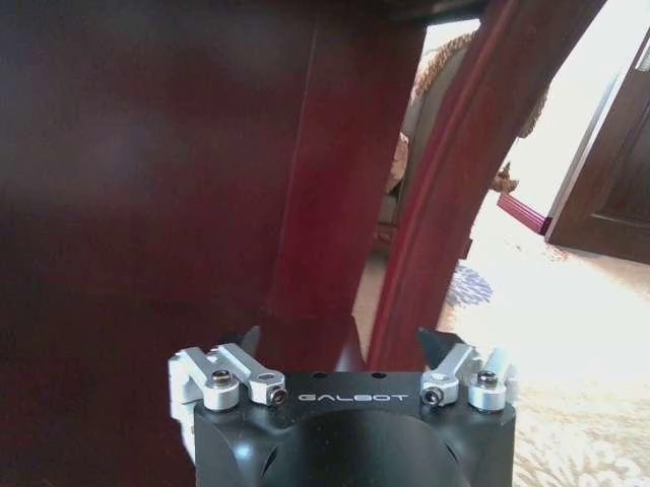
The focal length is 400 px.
Prompt: What depth does the camera see pixel (626, 176) at? A rough figure will do.
Response: 1671 mm

Prompt: What depth does the camera see the table leg at (447, 203) at? A rough figure will do.
Response: 407 mm

Prompt: What depth does the camera see pixel (520, 312) at? A rough figure will do.
Response: 1204 mm

Prompt: What depth does the camera see pixel (197, 39) at? A rough figure will do.
Response: 637 mm

Prompt: What depth does the camera see pixel (102, 385) at? A rough figure will do.
Response: 633 mm

Prompt: What depth does the camera see pixel (385, 68) at? A rough figure will do.
Response: 672 mm

Prompt: Which sits further from the lens, pixel (494, 30) or pixel (557, 407)?
Response: pixel (557, 407)

Prompt: Please determine how far apart the table leg at (447, 203) and pixel (385, 68) are. A rough figure will do.
Response: 370 mm

